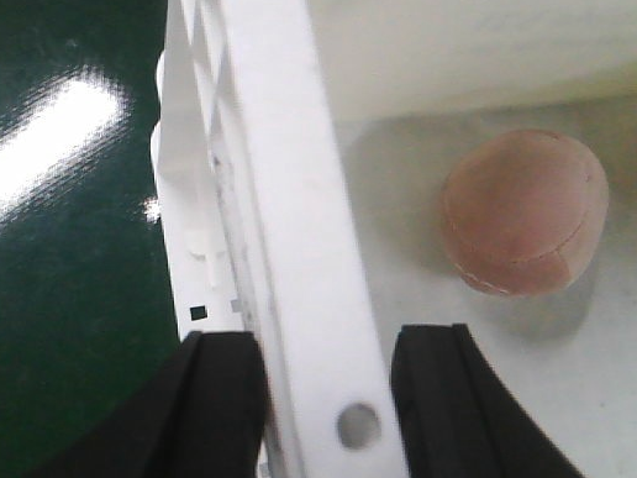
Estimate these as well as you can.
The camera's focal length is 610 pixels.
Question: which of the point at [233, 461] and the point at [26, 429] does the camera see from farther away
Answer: the point at [26, 429]

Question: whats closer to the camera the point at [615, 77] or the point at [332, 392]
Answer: the point at [332, 392]

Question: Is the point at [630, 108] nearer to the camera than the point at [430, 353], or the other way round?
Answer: the point at [430, 353]

